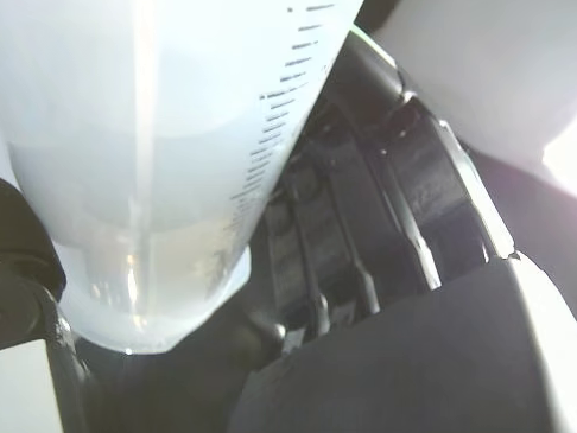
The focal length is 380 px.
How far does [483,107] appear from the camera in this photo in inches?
19.05

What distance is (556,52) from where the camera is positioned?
39.8 centimetres

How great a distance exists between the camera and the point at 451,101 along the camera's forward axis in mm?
503

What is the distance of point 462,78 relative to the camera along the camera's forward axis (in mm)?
476

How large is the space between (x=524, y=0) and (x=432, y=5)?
9.8cm

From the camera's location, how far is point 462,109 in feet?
1.650

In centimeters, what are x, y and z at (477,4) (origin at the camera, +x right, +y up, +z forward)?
(20.7, 23.3, 41.4)

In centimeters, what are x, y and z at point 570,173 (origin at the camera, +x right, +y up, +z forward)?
(38.7, 6.1, 49.0)

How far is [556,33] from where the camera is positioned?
38.7 centimetres

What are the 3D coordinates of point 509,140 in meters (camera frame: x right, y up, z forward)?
(0.299, 0.104, 0.497)

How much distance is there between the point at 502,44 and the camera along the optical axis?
423 millimetres

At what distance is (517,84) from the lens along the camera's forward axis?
0.442 metres

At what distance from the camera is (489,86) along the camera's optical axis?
46.1cm
